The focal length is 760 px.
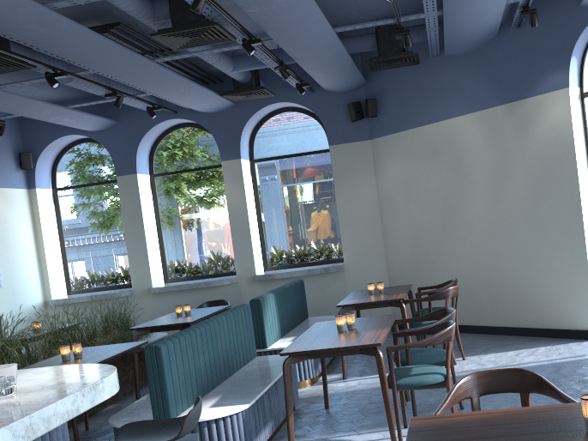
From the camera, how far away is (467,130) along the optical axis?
914cm

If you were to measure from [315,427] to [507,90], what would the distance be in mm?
4659

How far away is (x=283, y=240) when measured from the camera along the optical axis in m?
11.4

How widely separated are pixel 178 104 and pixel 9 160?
271 centimetres

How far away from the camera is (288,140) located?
1141 cm

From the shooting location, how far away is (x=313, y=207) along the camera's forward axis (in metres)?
11.3

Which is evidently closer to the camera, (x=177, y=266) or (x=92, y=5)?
(x=92, y=5)

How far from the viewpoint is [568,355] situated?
728 cm

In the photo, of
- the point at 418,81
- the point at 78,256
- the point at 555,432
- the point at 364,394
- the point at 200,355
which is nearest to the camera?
the point at 555,432

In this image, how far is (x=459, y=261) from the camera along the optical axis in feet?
31.0

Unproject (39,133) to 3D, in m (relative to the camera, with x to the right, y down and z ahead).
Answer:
(-3.80, -1.29, 11.67)

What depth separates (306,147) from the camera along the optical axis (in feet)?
37.3

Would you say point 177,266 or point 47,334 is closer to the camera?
point 47,334

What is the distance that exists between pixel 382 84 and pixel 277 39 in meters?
3.10

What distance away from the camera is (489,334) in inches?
359

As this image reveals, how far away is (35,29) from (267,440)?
366 centimetres

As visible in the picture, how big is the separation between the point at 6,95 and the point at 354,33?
414cm

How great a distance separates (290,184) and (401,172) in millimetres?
1942

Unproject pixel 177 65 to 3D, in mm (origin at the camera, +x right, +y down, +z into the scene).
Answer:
(-1529, -2026, 10205)

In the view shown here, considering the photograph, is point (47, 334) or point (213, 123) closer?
point (47, 334)

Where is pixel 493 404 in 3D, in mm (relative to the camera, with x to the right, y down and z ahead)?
(1572, 1450, 5864)

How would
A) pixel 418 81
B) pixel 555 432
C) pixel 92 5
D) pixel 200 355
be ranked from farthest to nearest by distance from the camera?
1. pixel 418 81
2. pixel 92 5
3. pixel 200 355
4. pixel 555 432

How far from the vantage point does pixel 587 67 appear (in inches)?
312
